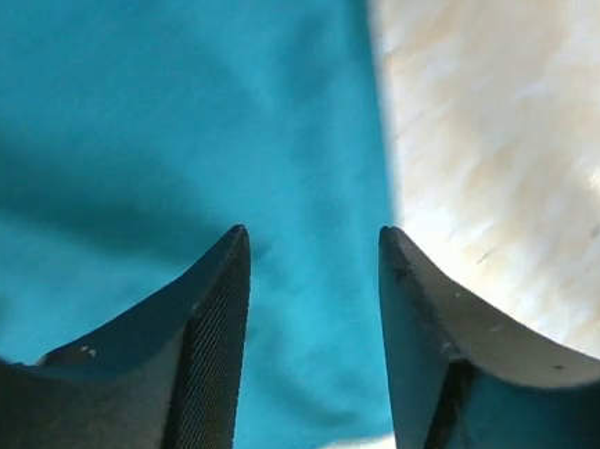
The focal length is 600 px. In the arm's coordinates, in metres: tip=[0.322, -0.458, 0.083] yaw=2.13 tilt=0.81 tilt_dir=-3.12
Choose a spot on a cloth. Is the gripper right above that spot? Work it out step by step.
Cloth: pixel (46, 61)
Where the gripper would land: (225, 189)
Error right in the image: about -0.053 m
Error up in the image: about 0.044 m
Image right, in the arm's axes = (cos(yaw), sin(yaw)) = (cos(2.13), sin(2.13)) = (-0.531, 0.848)
Image up, in the arm's axes = (-sin(yaw), cos(yaw)) = (-0.848, -0.531)
Move = error right * image right + error up * image up = -0.053 * (-0.531, 0.848) + 0.044 * (-0.848, -0.531) = (-0.009, -0.068) m
New position = tip + move = (0.322, -0.458) + (-0.009, -0.068) = (0.313, -0.526) m
Distance to move = sqrt((-0.009)^2 + (-0.068)^2) = 0.069 m
Lined up (within 0.02 m)? 0.069 >= 0.02, so no
